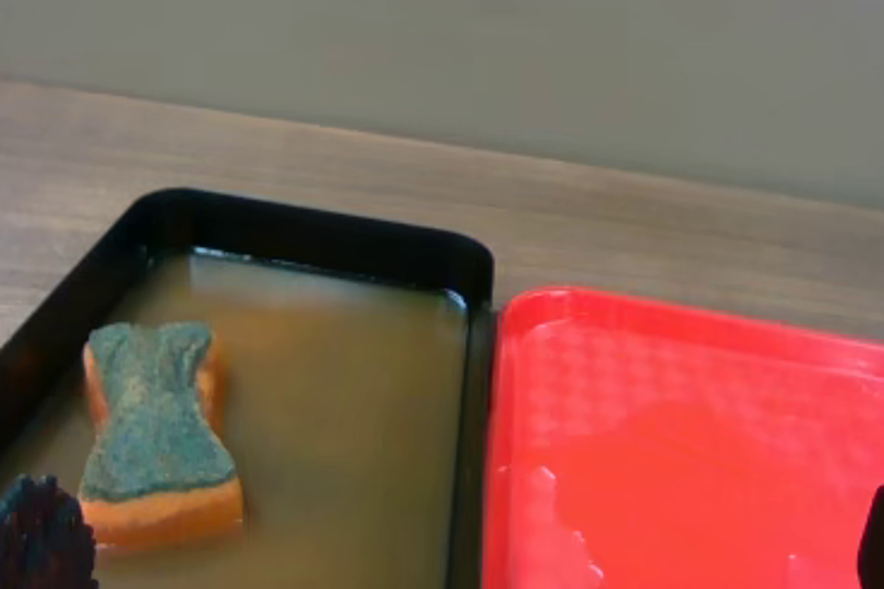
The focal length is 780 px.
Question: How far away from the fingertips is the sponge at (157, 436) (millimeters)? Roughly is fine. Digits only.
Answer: 214

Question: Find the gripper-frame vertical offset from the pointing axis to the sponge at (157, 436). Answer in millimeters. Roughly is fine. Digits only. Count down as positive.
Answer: 107

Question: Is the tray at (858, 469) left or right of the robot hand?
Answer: right

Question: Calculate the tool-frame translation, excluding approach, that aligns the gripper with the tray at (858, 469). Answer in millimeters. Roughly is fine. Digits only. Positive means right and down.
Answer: [182, 182]

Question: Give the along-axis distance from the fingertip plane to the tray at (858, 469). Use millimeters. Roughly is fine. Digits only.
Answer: 216

